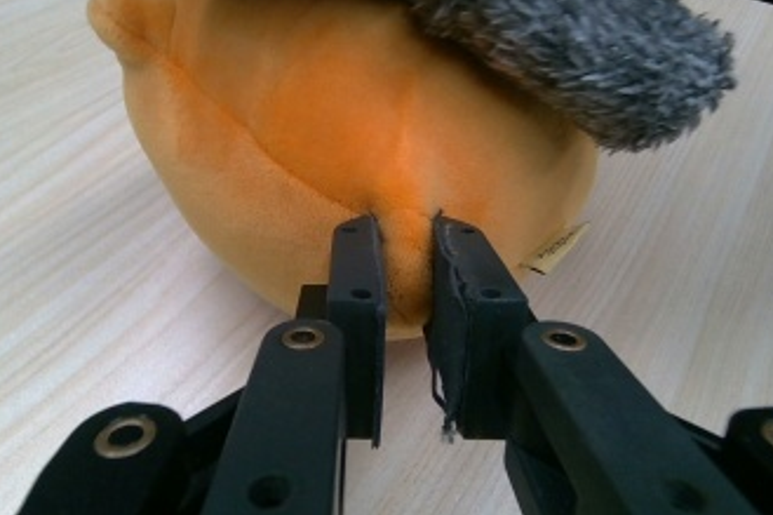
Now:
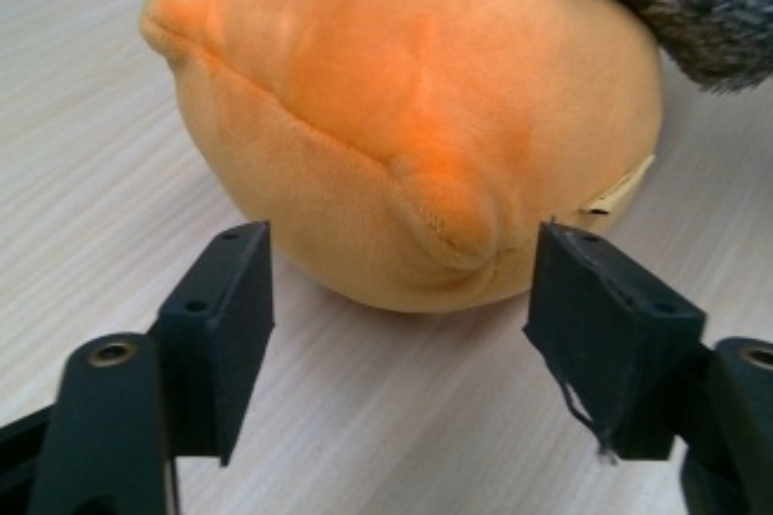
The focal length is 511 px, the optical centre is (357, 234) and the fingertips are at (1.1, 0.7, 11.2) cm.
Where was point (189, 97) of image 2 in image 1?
[142, 104]
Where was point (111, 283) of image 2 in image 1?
[34, 284]
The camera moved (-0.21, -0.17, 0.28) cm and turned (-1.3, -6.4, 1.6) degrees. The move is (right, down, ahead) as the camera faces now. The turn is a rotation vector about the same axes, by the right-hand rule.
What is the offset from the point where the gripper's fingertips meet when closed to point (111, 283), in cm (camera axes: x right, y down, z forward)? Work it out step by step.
Match in image 1: (34, 284)
Lens distortion: small
Without the rotation = (34, 284) rotated by (1.3, 6.4, -1.6) degrees = (111, 277)
Parallax in y = 277 - 283 = -6 px, too small to triangulate
Depth by eye ~ 18.7 cm
Right of the camera = (x - centre x) * depth / focal length = (111 - 357) * 18.7 / 511 = -9.0 cm
Down from the camera = (y - centre y) * depth / focal length = (283 - 234) * 18.7 / 511 = 1.8 cm
From the fingertips = (right, down, depth) - fingertips = (-9.0, 1.8, 18.7) - (1.1, 0.7, 11.2) = (-10.1, 1.1, 7.5) cm
Is that point where the fingertips would close? no
